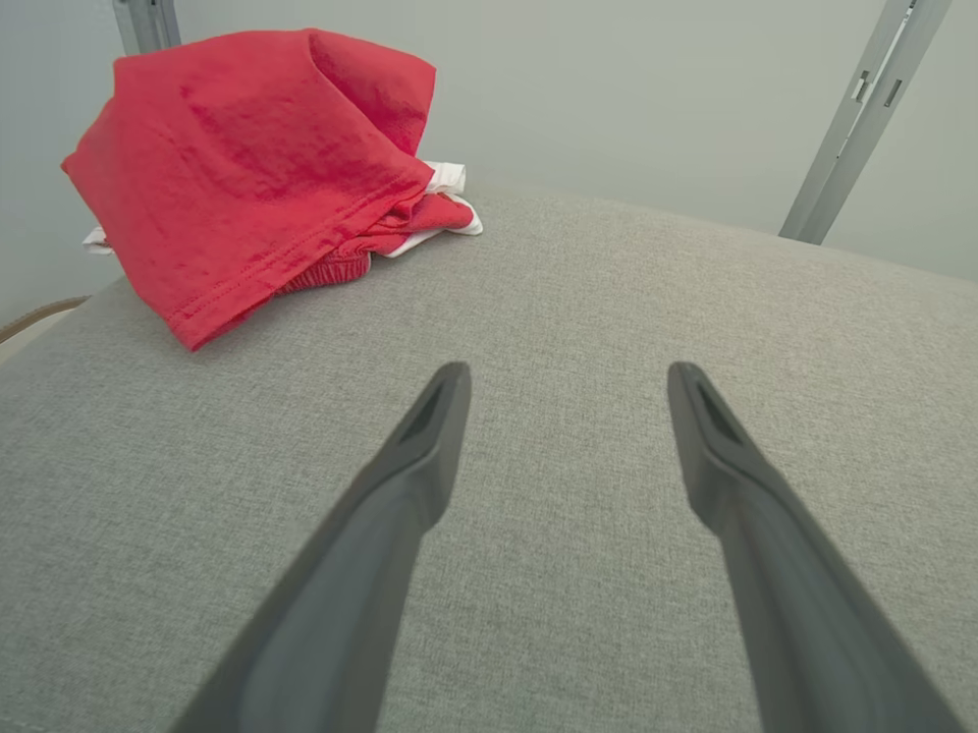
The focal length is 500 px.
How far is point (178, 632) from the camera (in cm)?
17.1
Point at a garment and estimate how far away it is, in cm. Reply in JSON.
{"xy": [252, 173], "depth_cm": 26.8}
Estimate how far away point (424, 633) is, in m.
0.182
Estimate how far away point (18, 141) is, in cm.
50.2
